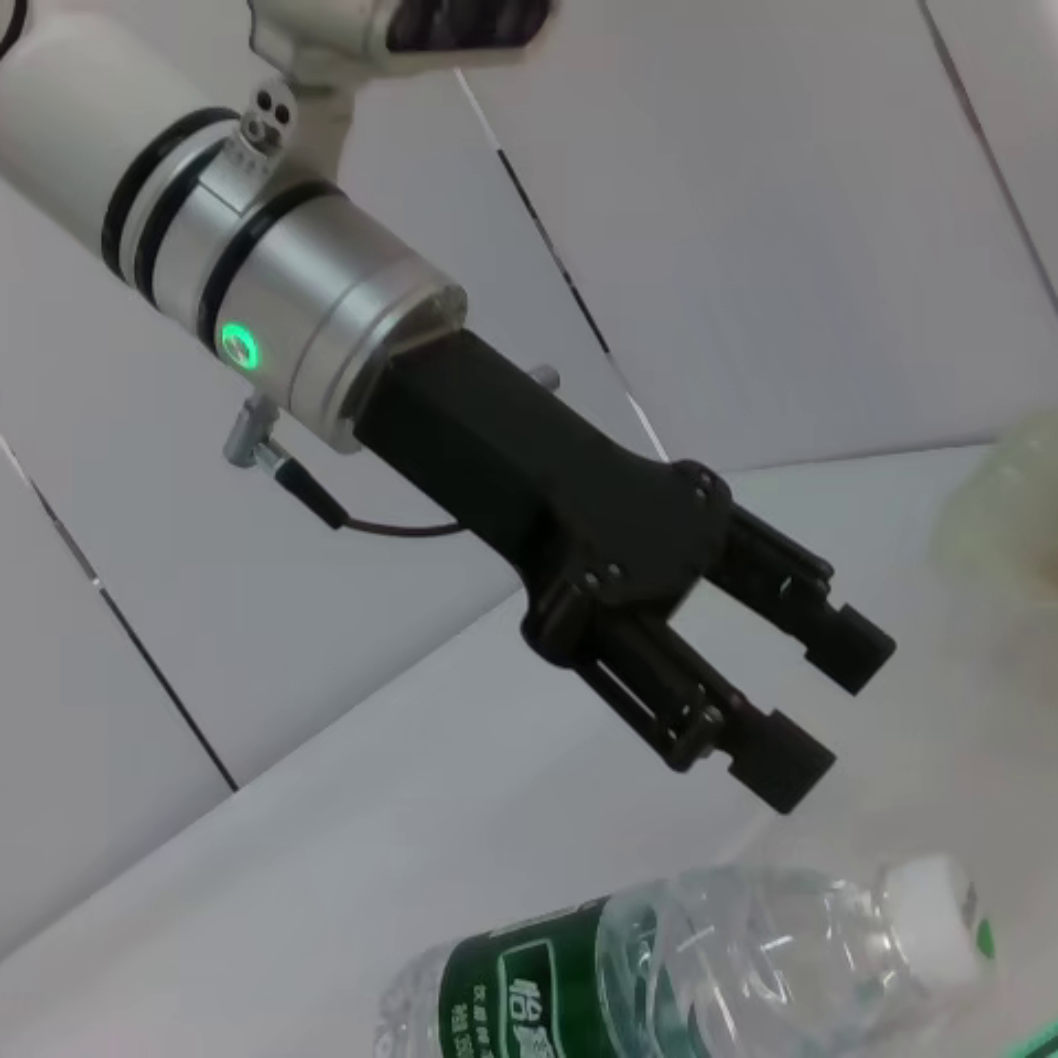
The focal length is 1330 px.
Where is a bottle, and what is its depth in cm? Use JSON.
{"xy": [719, 959], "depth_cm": 34.7}
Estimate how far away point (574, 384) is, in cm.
101.2
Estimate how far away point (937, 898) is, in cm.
33.6
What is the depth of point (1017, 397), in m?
0.716
